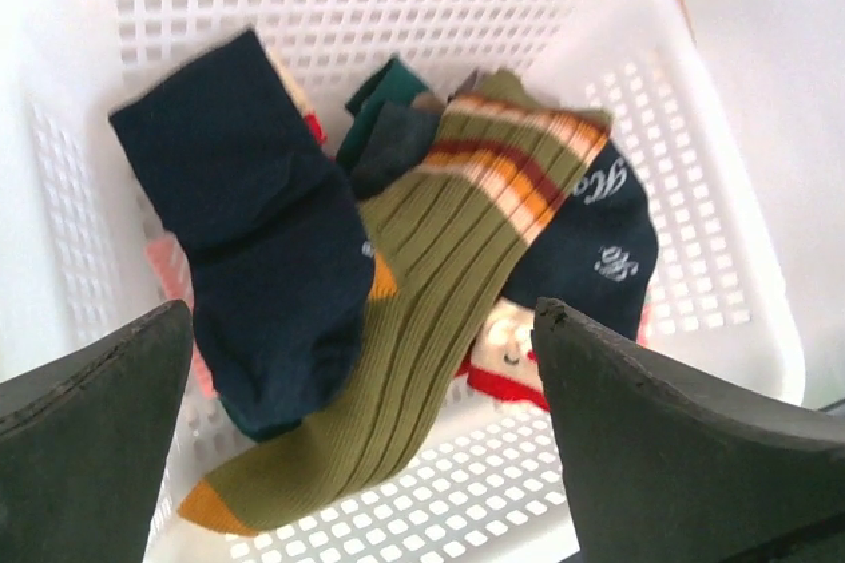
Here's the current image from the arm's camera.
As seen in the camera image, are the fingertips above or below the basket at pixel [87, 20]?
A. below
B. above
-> A
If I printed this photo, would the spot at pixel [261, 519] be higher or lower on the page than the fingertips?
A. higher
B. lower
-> B
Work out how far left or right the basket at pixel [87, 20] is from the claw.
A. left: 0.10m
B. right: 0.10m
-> A
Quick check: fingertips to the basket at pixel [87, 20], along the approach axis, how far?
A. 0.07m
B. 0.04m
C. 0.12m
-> C
